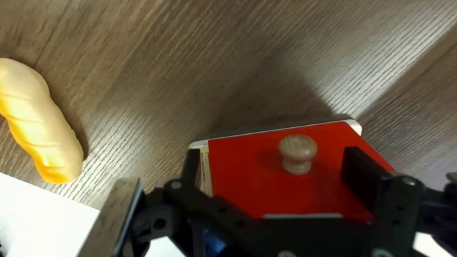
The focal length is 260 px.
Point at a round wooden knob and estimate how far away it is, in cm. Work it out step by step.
Location: (297, 152)
Opposite edges: (298, 134), (298, 175)
Size in pixels = 175 - 134 = 41 px
Real size ~ 2.5 cm
Depth = focal length * real size / size in pixels = 260 * 2.5 / 41 = 15.9 cm
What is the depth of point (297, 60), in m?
0.192
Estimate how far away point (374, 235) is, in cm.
7.5
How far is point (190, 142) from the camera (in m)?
0.223
